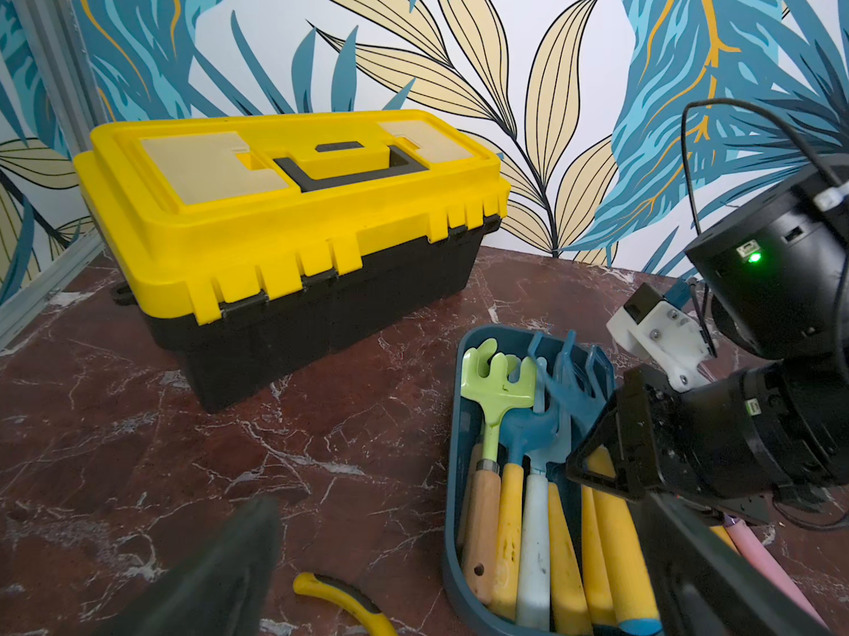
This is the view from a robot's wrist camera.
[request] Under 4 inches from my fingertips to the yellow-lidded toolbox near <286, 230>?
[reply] no
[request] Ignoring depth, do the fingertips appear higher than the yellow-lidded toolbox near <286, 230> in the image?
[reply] no
